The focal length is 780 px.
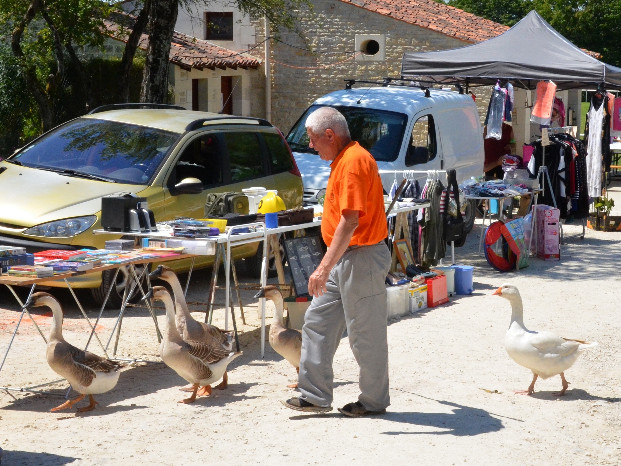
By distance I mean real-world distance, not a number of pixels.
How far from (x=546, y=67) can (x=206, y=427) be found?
924 cm

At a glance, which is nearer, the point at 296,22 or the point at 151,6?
the point at 151,6

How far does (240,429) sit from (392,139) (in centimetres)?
681

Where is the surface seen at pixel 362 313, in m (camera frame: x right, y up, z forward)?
(0.31, -0.48, 4.68)

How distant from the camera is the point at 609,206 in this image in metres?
13.7

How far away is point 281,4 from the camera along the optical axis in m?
16.8

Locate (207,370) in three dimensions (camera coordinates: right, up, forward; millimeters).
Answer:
(-686, -917, 5223)

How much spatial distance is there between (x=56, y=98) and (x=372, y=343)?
16448 mm

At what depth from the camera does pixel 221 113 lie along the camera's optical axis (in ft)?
33.1

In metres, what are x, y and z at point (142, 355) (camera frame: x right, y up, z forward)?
(-1.36, -0.99, 6.33)

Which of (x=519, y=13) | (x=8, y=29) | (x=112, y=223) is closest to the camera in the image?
(x=112, y=223)

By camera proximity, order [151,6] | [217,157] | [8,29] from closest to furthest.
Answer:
[217,157] → [151,6] → [8,29]

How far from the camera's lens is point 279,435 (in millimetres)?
4633

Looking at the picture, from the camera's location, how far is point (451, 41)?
22.9 meters

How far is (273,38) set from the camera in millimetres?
22594

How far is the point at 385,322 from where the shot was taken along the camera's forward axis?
4754mm

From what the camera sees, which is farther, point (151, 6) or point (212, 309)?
point (151, 6)

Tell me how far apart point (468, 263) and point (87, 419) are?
273 inches

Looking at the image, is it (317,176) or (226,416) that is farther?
(317,176)

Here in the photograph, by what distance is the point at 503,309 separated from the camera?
8164 mm

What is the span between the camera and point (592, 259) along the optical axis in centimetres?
1120

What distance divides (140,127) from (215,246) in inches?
113

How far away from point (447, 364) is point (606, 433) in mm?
1579
